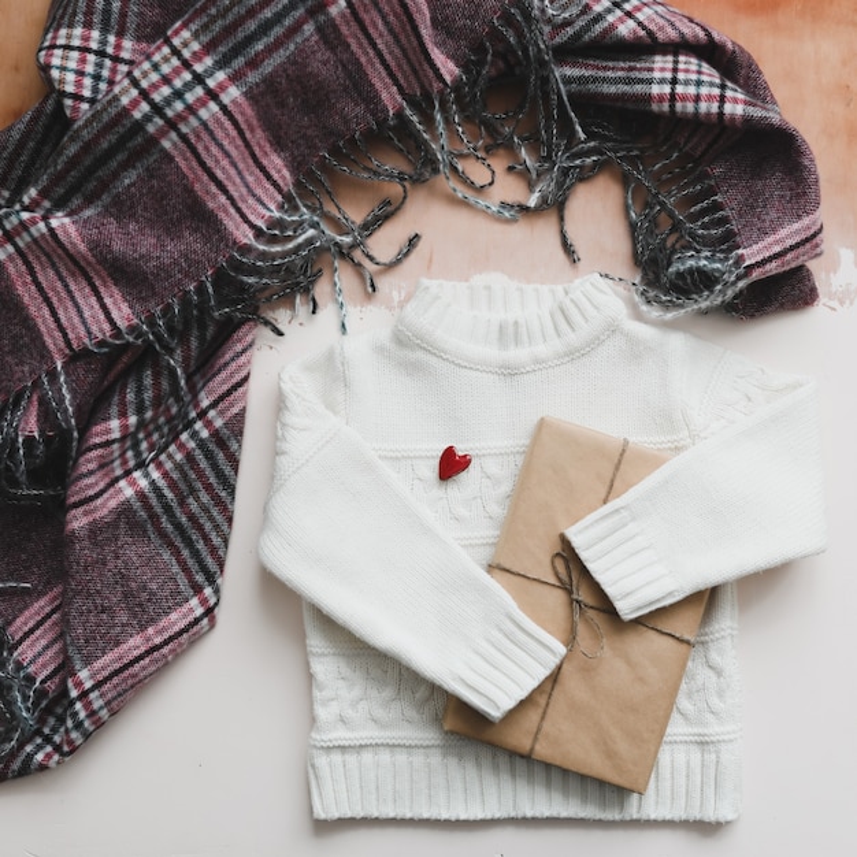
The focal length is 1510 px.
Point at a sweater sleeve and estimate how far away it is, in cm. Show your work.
Pixel: (390, 563)
Endpoints: (278, 423), (519, 700)
Size in the image = √((519 − 278)² + (700 − 423)²) = 367 px
True size ≈ 25.2 cm
Depth = focal length × true size ÷ size in the image = 1510 × 25.2 ÷ 367 = 103.7 cm
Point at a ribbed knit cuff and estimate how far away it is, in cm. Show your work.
Pixel: (505, 666)
Endpoints: (463, 700), (545, 631)
Size in the image = √((545 − 463)² + (700 − 631)²) = 107 px
True size ≈ 7.2 cm
Depth = focal length × true size ÷ size in the image = 1510 × 7.2 ÷ 107 = 101.6 cm
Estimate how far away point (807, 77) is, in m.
1.12
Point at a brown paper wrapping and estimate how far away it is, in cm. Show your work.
Pixel: (603, 648)
Endpoints: (564, 423), (603, 779)
Size in the image = √((603 − 564)² + (779 − 423)²) = 358 px
True size ≈ 24.3 cm
Depth = focal length × true size ÷ size in the image = 1510 × 24.3 ÷ 358 = 102.5 cm
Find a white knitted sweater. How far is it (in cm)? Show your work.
Pixel: (445, 534)
Endpoints: (310, 748), (720, 349)
Size in the image = √((720 − 310)² + (748 − 349)²) = 572 px
True size ≈ 40.0 cm
Depth = focal length × true size ÷ size in the image = 1510 × 40.0 ÷ 572 = 105.6 cm
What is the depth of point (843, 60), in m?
1.12
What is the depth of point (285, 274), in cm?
109.4
